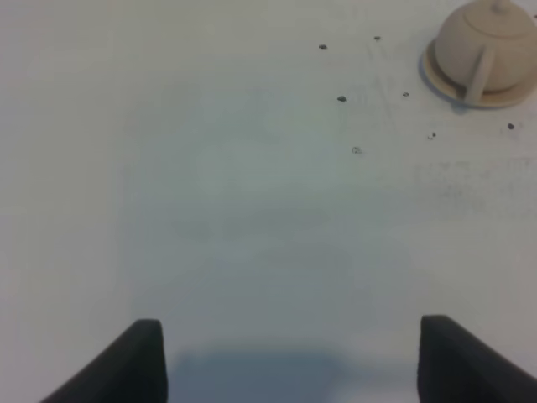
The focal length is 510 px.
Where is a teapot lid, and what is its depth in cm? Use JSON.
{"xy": [500, 18], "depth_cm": 42.2}
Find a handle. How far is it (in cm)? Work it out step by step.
Pixel: (474, 90)
Edges: (469, 103), (492, 46)
Apparent size = √((492 - 469)² + (103 - 46)²) = 61 px
Actual size ≈ 5.0 cm
Depth = focal length · actual size / apparent size = 510 · 5.0 / 61 = 41.8 cm
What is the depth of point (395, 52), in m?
0.496
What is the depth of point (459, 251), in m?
0.379
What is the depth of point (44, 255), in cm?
37.5
